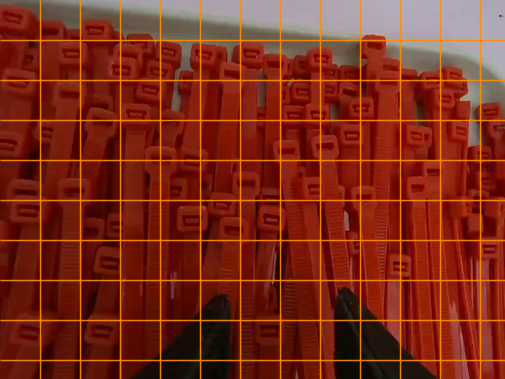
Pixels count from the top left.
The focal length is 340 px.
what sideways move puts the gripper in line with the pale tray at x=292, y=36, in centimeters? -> From here, 0.4 cm right.
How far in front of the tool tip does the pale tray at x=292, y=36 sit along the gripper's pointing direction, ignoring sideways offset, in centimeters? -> 7.4 cm more.
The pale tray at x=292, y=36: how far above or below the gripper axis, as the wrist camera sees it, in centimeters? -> Move 6.8 cm up.
